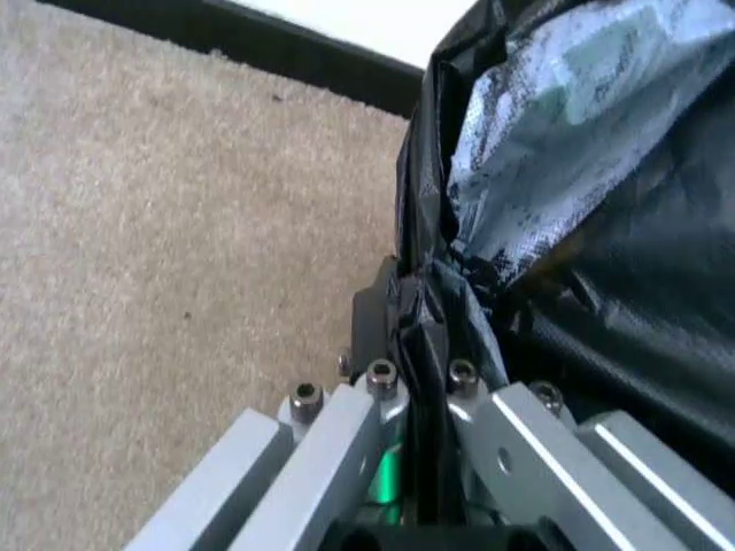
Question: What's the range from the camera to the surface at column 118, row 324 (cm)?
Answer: 28.9 centimeters

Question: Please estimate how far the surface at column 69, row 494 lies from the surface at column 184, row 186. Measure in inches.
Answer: 8.0 inches

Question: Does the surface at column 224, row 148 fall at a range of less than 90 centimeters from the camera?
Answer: yes

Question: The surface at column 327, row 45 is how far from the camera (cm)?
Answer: 41.1 centimeters

